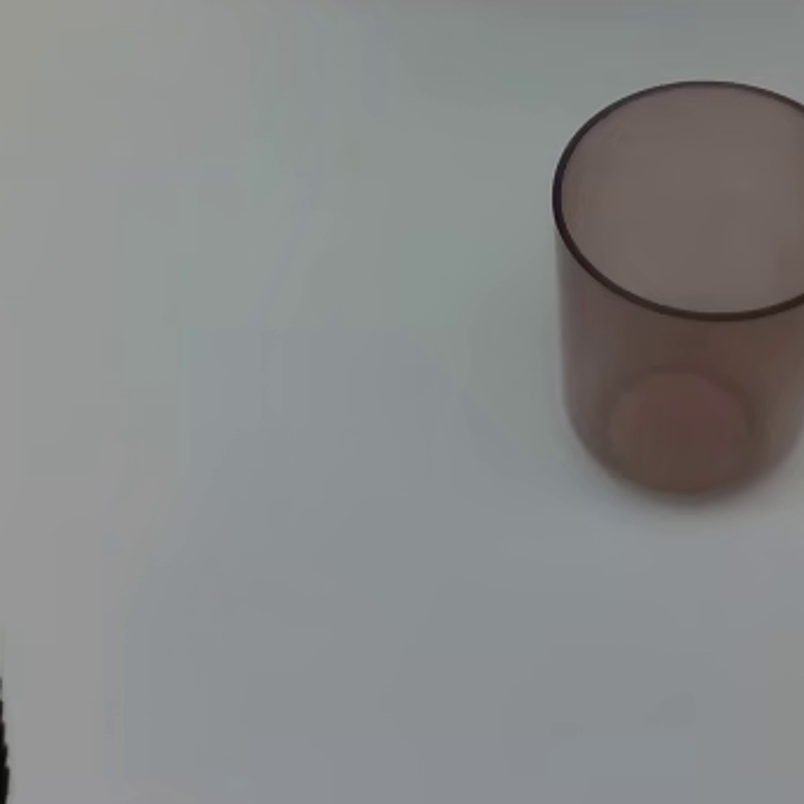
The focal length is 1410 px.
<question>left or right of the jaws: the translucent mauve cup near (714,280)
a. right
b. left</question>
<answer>a</answer>
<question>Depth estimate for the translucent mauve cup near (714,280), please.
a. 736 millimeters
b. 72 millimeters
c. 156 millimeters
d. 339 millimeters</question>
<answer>d</answer>
